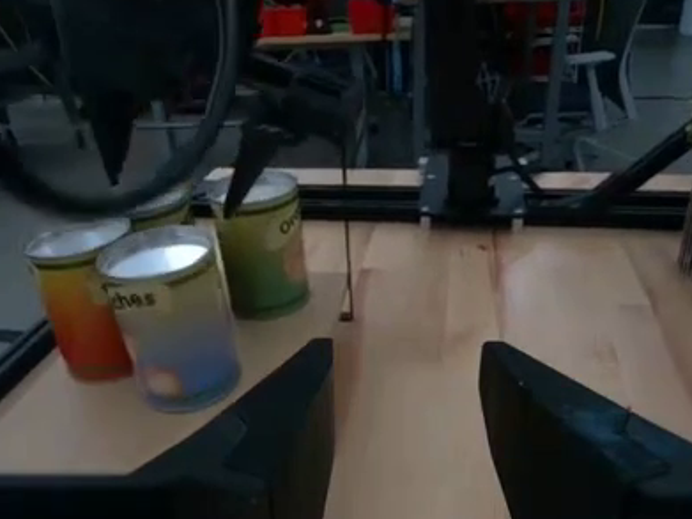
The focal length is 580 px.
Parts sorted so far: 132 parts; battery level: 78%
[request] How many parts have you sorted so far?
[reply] 132 parts
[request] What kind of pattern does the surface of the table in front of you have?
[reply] It has a light wood grain pattern made of joined planks.
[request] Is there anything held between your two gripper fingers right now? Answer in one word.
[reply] No
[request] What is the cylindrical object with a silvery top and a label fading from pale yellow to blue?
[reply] A can
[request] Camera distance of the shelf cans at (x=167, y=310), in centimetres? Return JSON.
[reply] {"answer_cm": 34.8}
